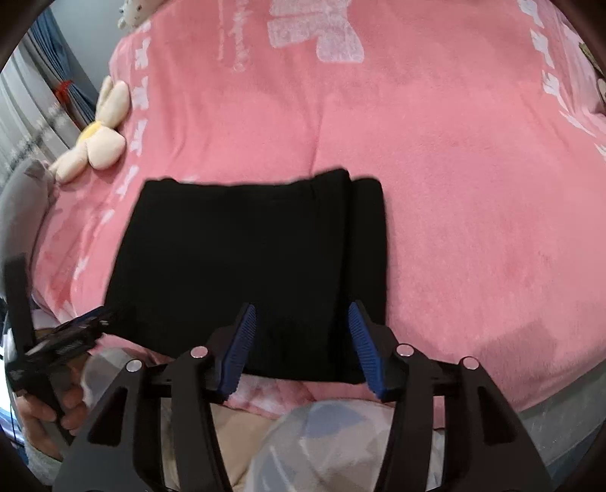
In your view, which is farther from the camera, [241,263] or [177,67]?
[177,67]

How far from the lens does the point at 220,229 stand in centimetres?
19.8

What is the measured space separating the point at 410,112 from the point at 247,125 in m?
0.306

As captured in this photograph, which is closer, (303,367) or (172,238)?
(303,367)

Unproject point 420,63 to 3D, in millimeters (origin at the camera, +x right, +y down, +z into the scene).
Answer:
(228, -353, 304)

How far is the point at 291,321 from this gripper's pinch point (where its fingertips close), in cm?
2.0

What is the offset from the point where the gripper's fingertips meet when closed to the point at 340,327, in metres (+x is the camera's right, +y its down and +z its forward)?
(0.023, 0.014, 0.010)

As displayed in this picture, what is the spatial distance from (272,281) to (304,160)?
236mm

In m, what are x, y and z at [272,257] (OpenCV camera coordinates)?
(-0.021, 0.008, 0.171)

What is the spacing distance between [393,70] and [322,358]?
0.478 metres

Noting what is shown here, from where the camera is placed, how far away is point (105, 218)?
0.495m

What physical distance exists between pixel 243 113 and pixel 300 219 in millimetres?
378

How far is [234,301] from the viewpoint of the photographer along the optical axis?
164 mm

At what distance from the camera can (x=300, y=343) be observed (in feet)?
0.449

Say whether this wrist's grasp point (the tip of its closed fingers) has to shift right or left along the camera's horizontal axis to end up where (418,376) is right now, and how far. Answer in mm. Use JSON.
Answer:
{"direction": "right", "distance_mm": 36}

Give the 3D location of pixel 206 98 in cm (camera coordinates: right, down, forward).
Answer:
(-22.7, -35.4, 44.7)

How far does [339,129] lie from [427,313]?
30.5cm

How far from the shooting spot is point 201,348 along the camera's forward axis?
2.94 inches

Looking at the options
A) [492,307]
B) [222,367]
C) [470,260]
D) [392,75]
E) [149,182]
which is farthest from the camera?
[392,75]

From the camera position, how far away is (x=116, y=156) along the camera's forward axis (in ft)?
1.796

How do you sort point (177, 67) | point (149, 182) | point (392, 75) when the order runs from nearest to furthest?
point (149, 182) → point (392, 75) → point (177, 67)

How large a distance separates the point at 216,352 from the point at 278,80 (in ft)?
1.661

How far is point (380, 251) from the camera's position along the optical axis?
0.162 m

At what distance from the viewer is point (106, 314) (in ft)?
0.500

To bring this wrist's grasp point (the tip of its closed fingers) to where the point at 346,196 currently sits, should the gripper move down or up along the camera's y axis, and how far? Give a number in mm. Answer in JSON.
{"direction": "up", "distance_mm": 76}

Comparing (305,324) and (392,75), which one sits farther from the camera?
(392,75)

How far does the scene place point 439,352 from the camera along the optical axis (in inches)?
5.05
